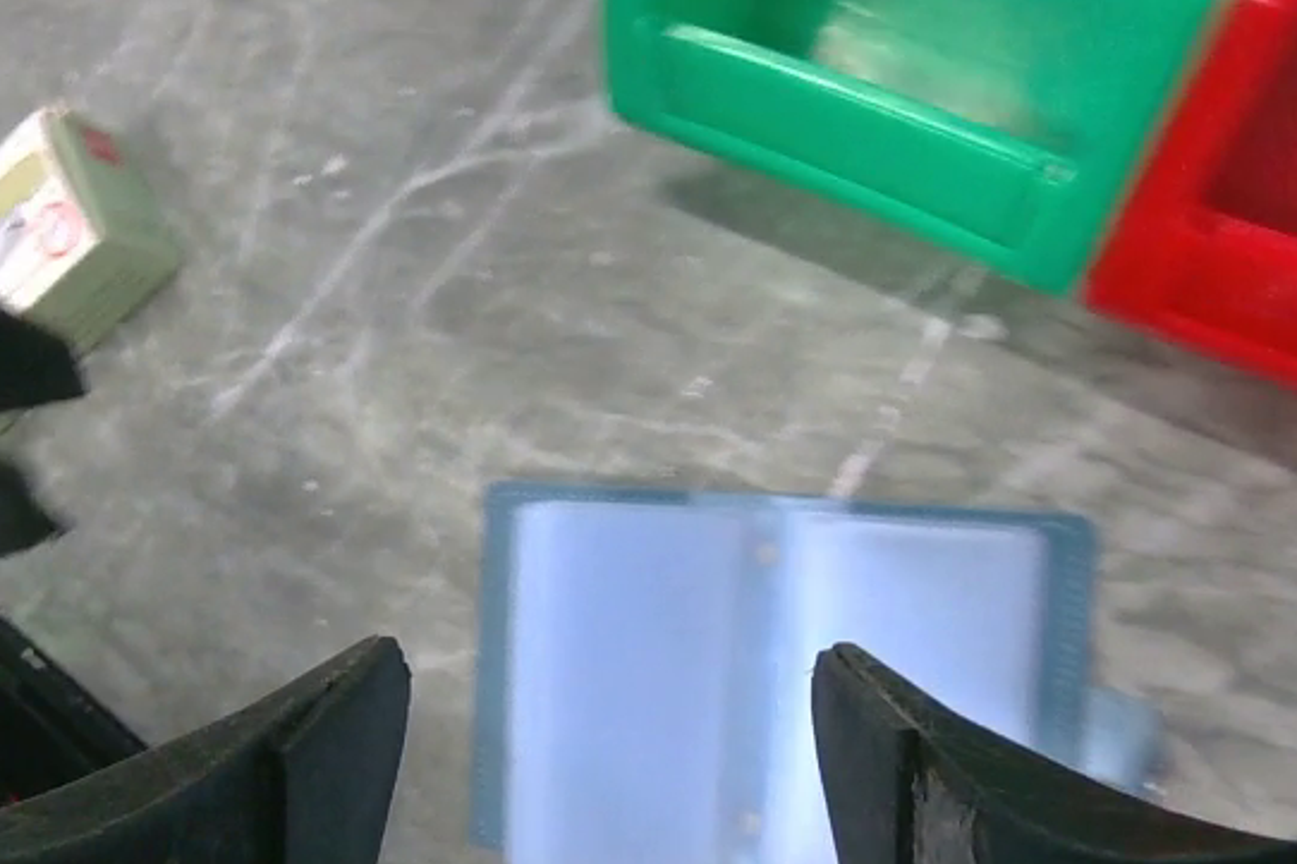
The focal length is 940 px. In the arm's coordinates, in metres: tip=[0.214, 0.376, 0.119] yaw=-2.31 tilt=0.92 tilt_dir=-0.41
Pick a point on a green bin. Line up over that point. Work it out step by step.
Green bin: at (1075, 72)
Spot straight below the gripper: (787, 602)
Gap right in the image ~ 0.068 m
Gap up in the image ~ 0.129 m
Image right, in the arm's axes = (cos(yaw), sin(yaw)) = (cos(-2.31), sin(-2.31)) = (-0.674, -0.739)
Image up, in the arm's axes = (-sin(yaw), cos(yaw)) = (0.739, -0.674)
Move = gap right * image right + gap up * image up = 0.068 * (-0.674, -0.739) + 0.129 * (0.739, -0.674) = (0.049, -0.137) m
Target = tip + move = (0.214, 0.376) + (0.049, -0.137) = (0.263, 0.239) m
Distance to move = sqrt(0.049**2 + (-0.137)**2) = 0.145 m
Lined up before the move (within 0.02 m)? 0.145 >= 0.02, so no
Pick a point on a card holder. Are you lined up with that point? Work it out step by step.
Card holder: at (656, 630)
Spot straight below the gripper: (787, 602)
Gap right in the image ~ -0.036 m
Gap up in the image ~ -0.008 m
Image right, in the arm's axes = (cos(yaw), sin(yaw)) = (cos(-2.31), sin(-2.31)) = (-0.674, -0.739)
Image up, in the arm's axes = (-sin(yaw), cos(yaw)) = (0.739, -0.674)
Move = gap right * image right + gap up * image up = -0.036 * (-0.674, -0.739) + (-0.008) * (0.739, -0.674) = (0.018, 0.032) m
Target = tip + move = (0.214, 0.376) + (0.018, 0.032) = (0.232, 0.408) m
Distance to move = sqrt(0.018**2 + 0.032**2) = 0.037 m
Lined up (within 0.02 m)? 0.037 >= 0.02, so no
